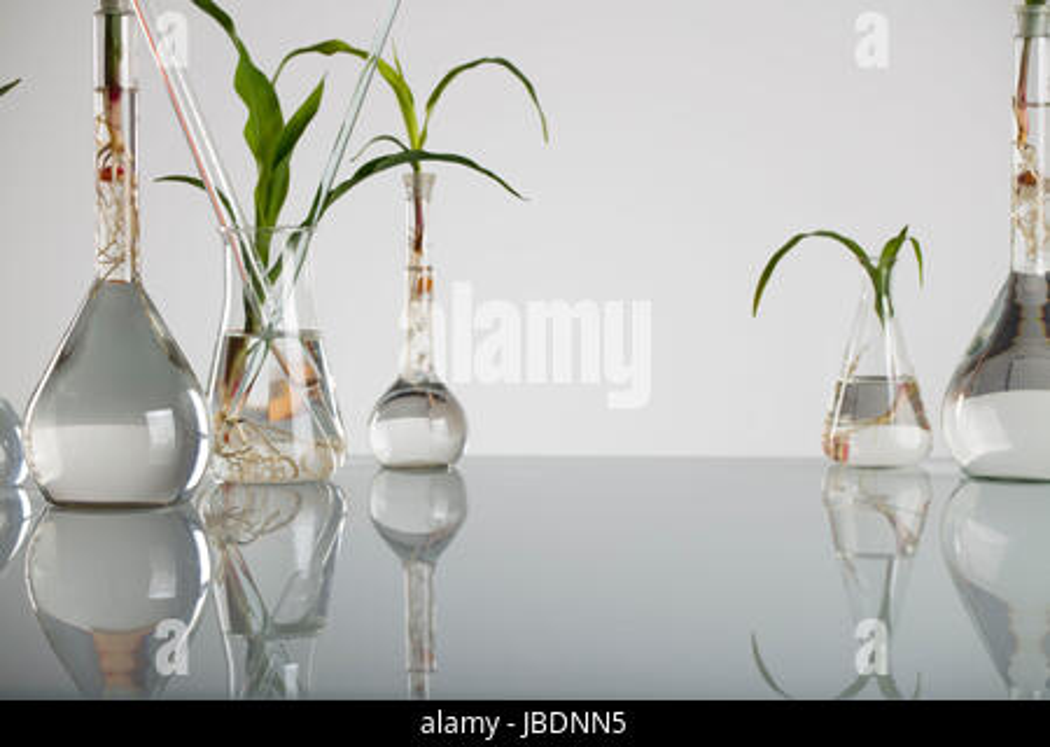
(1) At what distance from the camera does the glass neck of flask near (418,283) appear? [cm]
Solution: Somewhere near 108.6 cm.
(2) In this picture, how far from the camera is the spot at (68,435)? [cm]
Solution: Close to 83.4 cm.
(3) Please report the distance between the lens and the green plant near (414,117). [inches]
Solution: About 44.9 in.
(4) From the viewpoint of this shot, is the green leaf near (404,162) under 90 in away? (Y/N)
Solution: Y.
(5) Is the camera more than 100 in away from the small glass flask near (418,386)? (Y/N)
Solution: N.
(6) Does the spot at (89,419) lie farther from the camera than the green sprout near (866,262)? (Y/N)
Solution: N.
